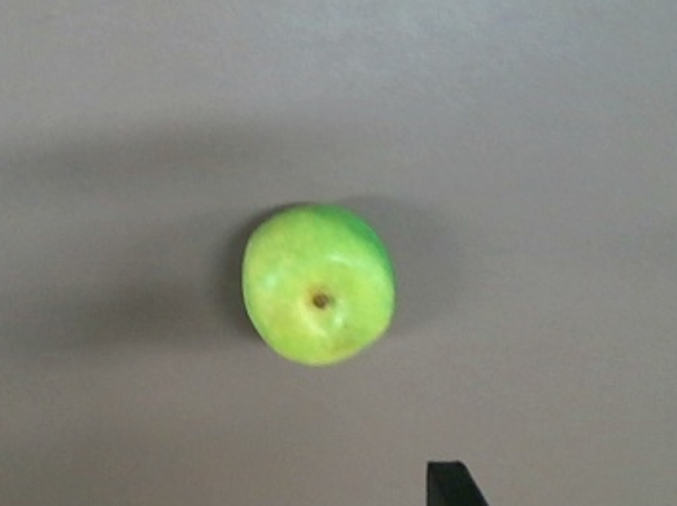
Distance, please: fingertips to the apple. (in cm) Tell me briefly. Answer: Distance from the fingertips to the apple: 20.1 cm.
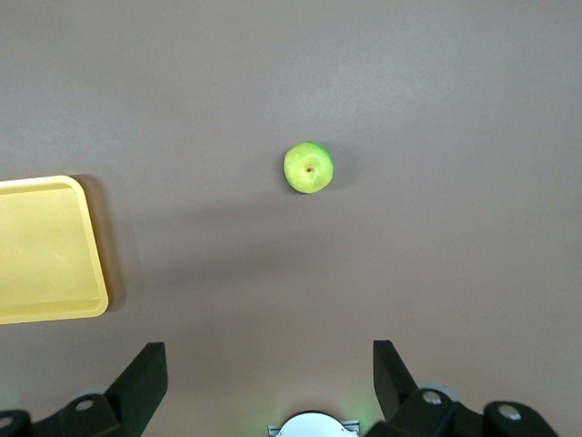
Distance, please: fingertips to the apple. (in cm) Tell me briefly. Answer: Distance from the fingertips to the apple: 39.8 cm.
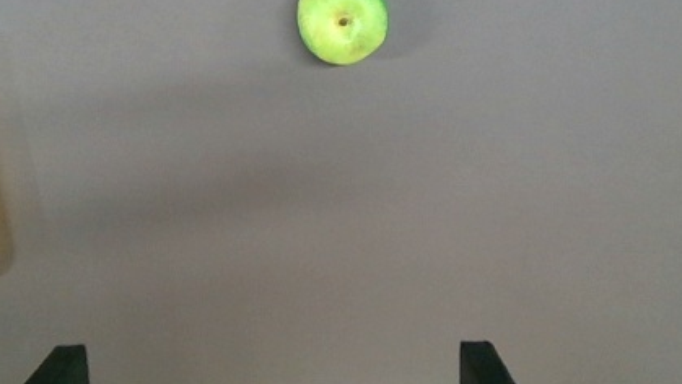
Distance, please: fingertips to the apple. (in cm) Tell me briefly. Answer: Distance from the fingertips to the apple: 39.3 cm.
